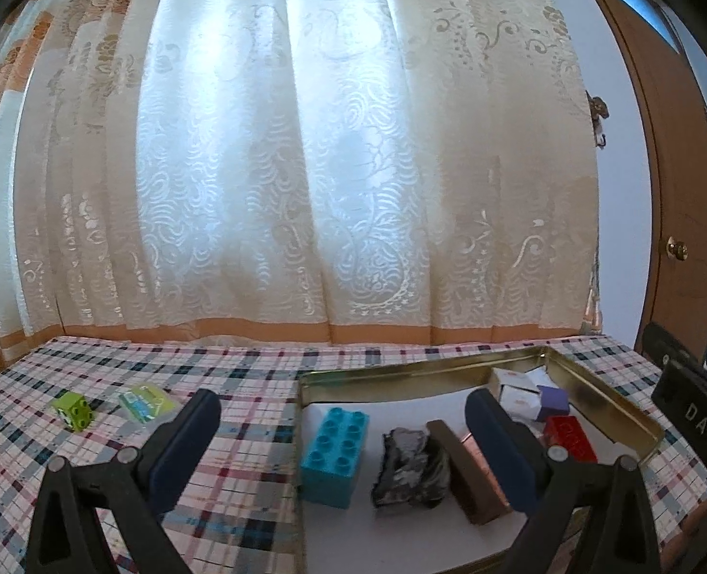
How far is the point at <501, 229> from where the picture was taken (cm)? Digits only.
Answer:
37.3
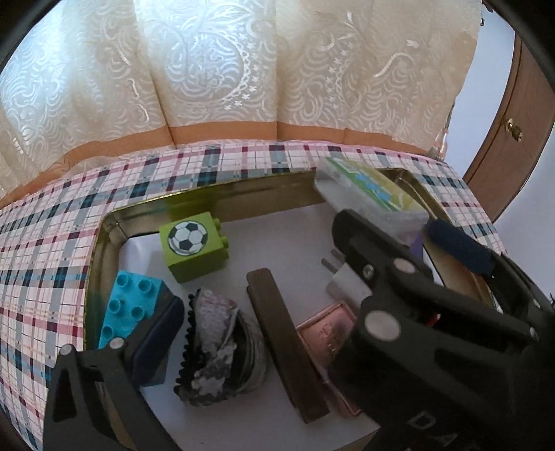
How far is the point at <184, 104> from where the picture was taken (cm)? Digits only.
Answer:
21.2
